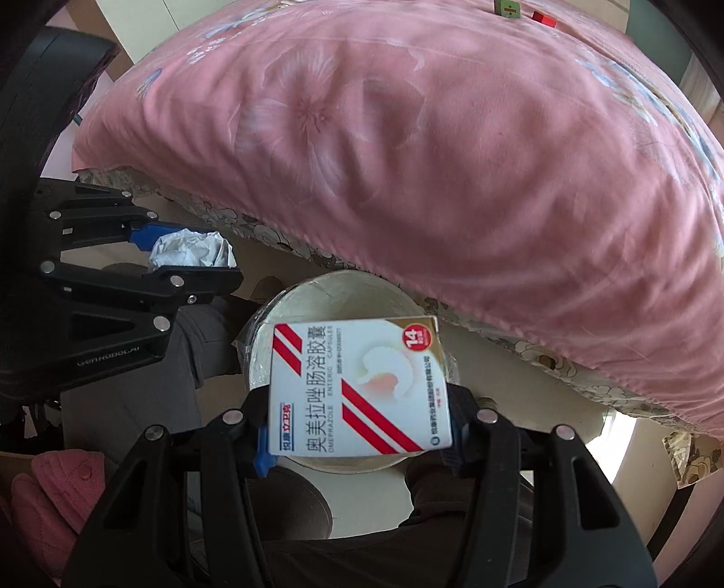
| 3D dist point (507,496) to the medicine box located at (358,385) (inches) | 2.0 |
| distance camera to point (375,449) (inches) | 2.7 |
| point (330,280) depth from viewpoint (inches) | 14.0 |
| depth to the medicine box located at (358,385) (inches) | 3.1 |
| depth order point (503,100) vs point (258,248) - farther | point (258,248) |
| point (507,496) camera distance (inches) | 1.7 |
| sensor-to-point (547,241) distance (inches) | 5.0 |
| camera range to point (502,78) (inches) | 4.2 |
